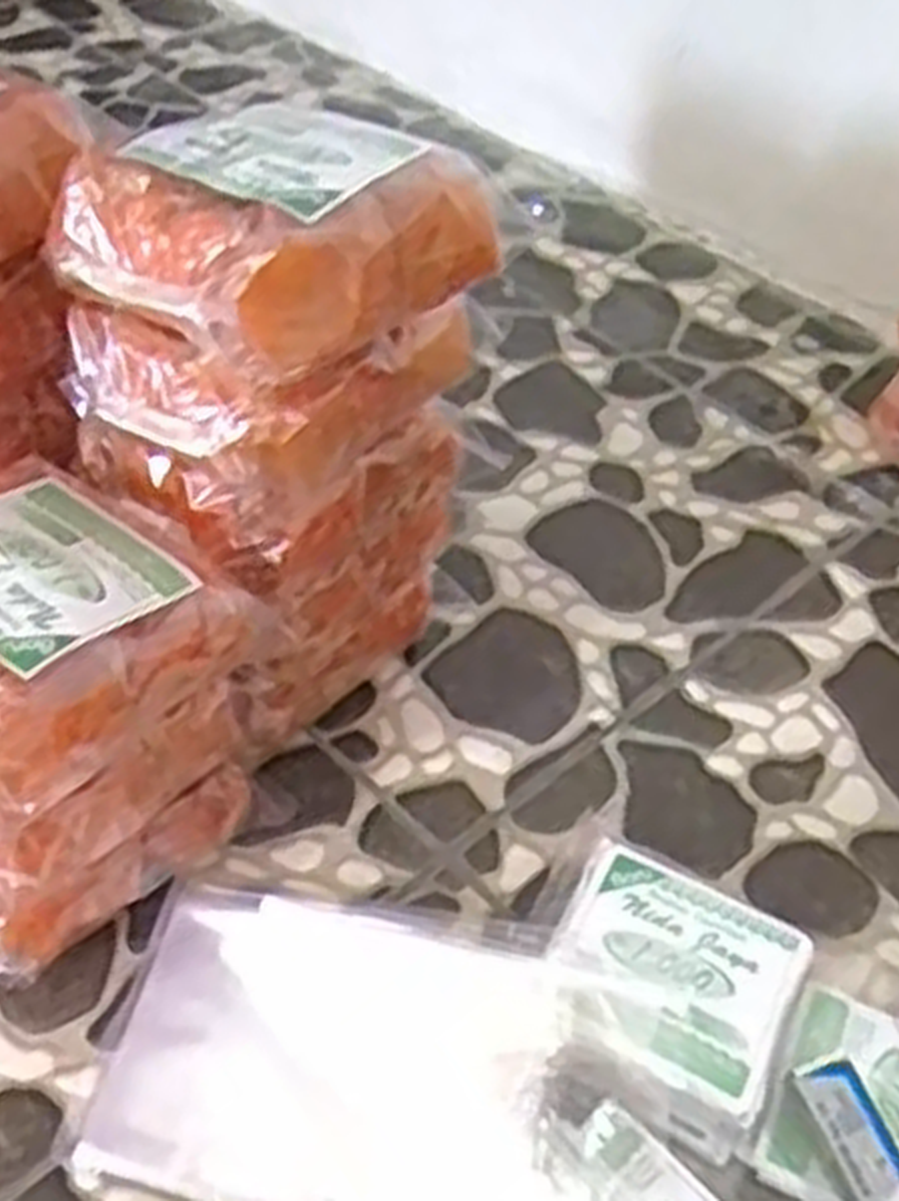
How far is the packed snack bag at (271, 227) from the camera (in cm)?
54.1
